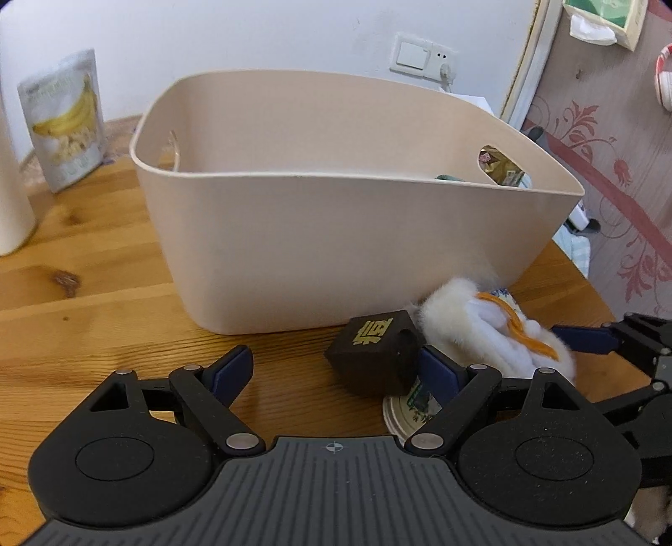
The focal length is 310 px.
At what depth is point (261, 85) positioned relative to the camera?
0.776 ft

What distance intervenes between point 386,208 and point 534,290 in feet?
0.78

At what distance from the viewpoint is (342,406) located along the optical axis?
0.551 ft

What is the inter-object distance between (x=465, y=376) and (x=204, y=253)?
4.35 inches

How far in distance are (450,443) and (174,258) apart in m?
0.13

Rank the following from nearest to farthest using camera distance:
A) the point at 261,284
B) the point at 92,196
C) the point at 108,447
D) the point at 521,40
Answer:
the point at 108,447 < the point at 261,284 < the point at 92,196 < the point at 521,40

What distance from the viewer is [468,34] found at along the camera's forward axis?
50.6cm

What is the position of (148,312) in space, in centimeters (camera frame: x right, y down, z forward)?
(-12.7, 2.5, 18.5)

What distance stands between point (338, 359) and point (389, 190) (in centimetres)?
8.9

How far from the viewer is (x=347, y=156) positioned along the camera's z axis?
1.030 ft

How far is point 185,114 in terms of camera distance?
21.0 cm

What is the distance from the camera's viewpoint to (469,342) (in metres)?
0.14

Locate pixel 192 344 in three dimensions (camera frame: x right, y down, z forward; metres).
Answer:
(-0.088, 0.043, 0.177)

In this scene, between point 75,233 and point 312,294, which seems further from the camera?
point 75,233

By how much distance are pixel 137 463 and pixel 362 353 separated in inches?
4.46

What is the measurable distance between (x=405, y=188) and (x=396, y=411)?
10.9cm

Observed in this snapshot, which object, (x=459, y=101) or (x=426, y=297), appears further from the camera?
(x=459, y=101)

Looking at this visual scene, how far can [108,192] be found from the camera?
26.6 cm

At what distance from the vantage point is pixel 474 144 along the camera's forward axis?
29.2cm

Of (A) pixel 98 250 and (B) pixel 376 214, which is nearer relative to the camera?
(B) pixel 376 214

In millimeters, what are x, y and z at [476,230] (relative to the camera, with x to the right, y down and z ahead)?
(72, -23, 146)

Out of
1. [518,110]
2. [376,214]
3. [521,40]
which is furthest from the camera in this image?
[518,110]

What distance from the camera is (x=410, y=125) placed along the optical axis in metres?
0.31
